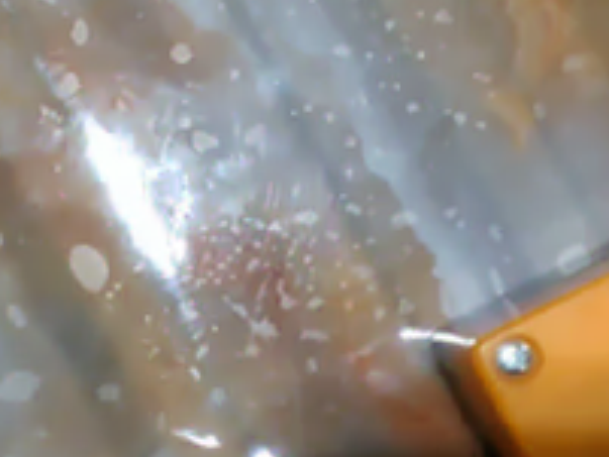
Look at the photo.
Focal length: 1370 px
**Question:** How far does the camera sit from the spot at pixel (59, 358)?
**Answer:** 31.5 cm

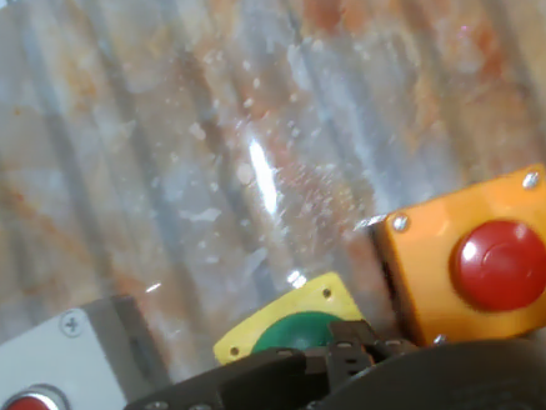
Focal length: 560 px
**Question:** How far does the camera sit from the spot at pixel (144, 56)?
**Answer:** 34.8 cm

